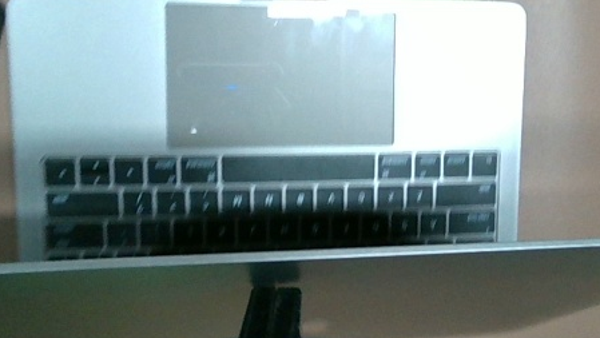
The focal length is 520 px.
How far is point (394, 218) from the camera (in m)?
0.321
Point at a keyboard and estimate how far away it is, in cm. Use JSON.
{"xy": [112, 205], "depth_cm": 29.7}
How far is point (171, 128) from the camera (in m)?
0.298
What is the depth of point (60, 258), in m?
0.296
